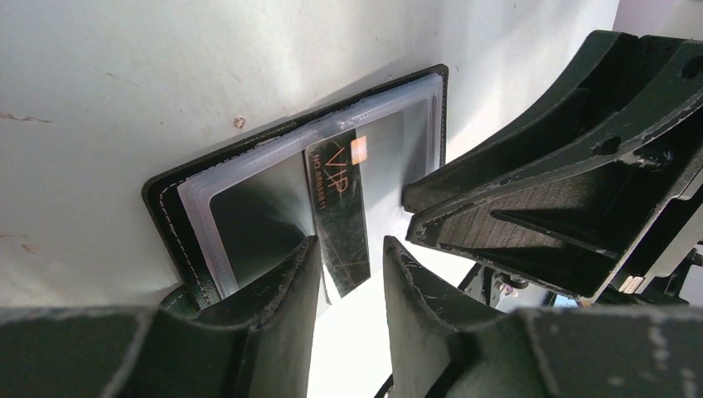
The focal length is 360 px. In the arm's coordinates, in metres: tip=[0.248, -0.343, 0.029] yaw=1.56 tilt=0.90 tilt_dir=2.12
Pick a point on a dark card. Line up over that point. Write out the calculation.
Dark card: pixel (338, 207)
Spot straight below the gripper: (323, 229)
Offset right in the picture ≈ 0.009 m
Offset up in the picture ≈ 0.007 m
Picture right, in the arm's axes = (cos(yaw), sin(yaw)) = (cos(1.56), sin(1.56)) = (0.011, 1.000)
Picture up, in the arm's axes = (-sin(yaw), cos(yaw)) = (-1.000, 0.011)
Move = offset right · picture right + offset up · picture up = 0.009 · (0.011, 1.000) + 0.007 · (-1.000, 0.011) = (-0.007, 0.009) m
Target = tip + move = (0.248, -0.343) + (-0.007, 0.009) = (0.241, -0.334) m
Length of the move = √((-0.007)² + 0.009²) = 0.011 m
Lined up before moving (within 0.02 m)? 0.011 < 0.02, so yes
